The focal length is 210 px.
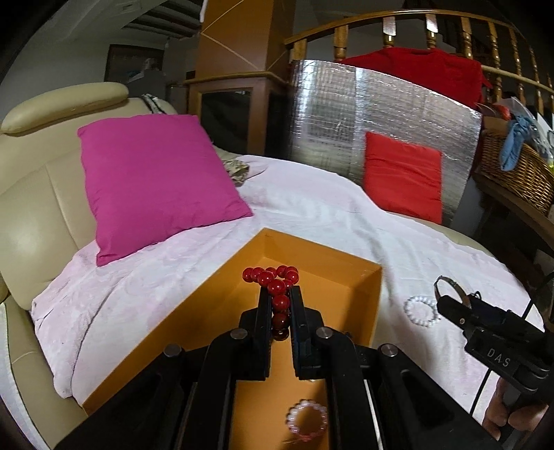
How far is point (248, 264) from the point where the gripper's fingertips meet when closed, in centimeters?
20.6

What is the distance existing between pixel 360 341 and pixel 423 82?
112.9 cm

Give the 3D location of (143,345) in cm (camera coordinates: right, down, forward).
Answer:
(-13.2, 10.6, 16.1)

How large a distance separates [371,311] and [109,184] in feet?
1.642

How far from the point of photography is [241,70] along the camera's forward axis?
71.0 centimetres

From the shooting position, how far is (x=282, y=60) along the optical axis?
0.797m

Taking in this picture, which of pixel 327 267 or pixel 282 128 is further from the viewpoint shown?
pixel 282 128

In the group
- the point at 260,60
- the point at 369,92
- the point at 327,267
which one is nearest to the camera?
the point at 327,267

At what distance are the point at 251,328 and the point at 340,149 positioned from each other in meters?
1.067

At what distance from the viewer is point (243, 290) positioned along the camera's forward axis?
30.9cm

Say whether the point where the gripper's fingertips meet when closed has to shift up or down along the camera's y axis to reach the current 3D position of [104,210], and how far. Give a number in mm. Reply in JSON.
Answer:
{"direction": "up", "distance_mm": 87}

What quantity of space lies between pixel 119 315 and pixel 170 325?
0.426 ft

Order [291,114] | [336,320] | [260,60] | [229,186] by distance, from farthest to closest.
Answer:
[291,114] → [260,60] → [229,186] → [336,320]

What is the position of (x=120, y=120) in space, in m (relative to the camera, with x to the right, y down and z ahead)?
(-0.381, -0.287, 0.356)

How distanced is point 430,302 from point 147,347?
42.6 cm

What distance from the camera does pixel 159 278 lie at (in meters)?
0.315

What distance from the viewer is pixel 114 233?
1.044 feet

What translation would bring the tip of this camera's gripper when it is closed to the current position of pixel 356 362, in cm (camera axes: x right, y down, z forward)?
(2.5, 0.4, -7.5)

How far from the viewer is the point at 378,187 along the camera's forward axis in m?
0.785

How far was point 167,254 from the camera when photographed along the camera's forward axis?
1.220 ft

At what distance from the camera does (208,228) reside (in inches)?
18.15

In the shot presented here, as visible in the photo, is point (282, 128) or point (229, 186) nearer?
point (229, 186)

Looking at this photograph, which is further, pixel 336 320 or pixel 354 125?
pixel 354 125

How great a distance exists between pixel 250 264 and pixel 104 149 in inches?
16.03

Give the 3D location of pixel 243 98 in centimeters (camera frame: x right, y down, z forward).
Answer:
(-14.5, -61.1, 78.2)

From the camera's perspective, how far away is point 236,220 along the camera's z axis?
509mm

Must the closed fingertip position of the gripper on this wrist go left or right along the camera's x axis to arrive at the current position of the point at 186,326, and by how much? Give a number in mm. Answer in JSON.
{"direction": "left", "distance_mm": 107}
